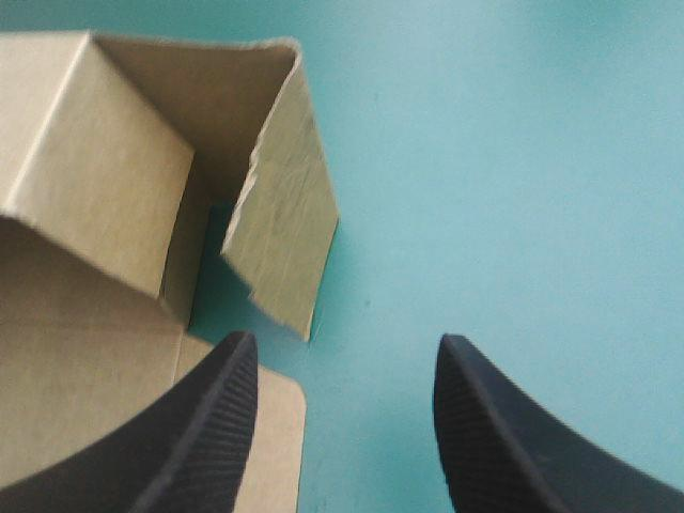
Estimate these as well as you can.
(1) Which is farther from the spot the photo was taken from, the spot at 484,25 or the spot at 641,315?
Solution: Between the spot at 484,25 and the spot at 641,315, the object deeper in the scene is the spot at 484,25.
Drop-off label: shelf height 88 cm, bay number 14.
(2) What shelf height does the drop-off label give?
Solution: The label gives a shelf height of 88 cm.
(3) How far is the spot at 357,118 from me, looking through this camera?
Solution: The picture puts the spot at 357,118 at a depth of 44 cm.
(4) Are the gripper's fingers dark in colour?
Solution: Yes, the gripper's fingers are dark.
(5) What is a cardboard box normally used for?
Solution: It is normally used for storing or carrying things.
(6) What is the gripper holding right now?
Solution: Nothing
(7) Length of the straight line joining the spot at 513,161 and the spot at 354,122?
Solution: The spot at 354,122 lies at a distance from the spot at 513,161 of about 13 cm.
